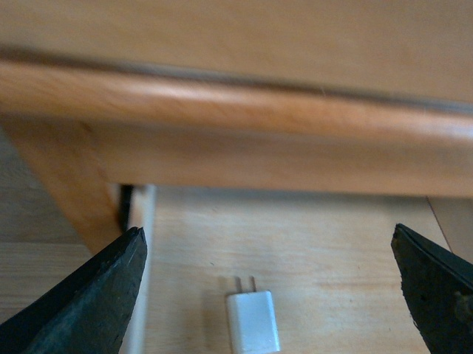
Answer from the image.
> Quick sanity check: is the charger closer than 10 cm to the end effector tips? True or false?
False.
